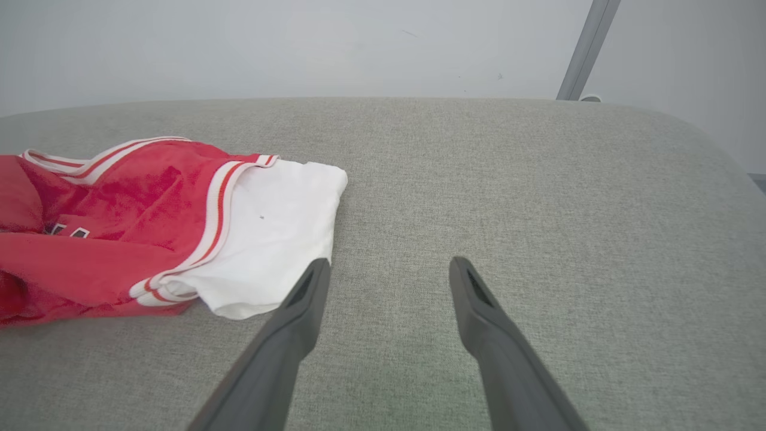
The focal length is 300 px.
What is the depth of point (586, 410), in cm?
14.7
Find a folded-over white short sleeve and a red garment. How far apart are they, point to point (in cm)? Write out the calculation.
Folded-over white short sleeve: pixel (285, 196), depth ≈ 20.5 cm
Red garment: pixel (112, 219), depth ≈ 20.8 cm
Difference across the image ≈ 12.9 cm
Depth difference = 20.8 − 20.5 = 0.3 cm
Distance = √(difference across the image² + depth difference²) = √(12.9² + 0.3²) = 12.9 cm
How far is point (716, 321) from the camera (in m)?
0.171
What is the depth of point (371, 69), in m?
0.485
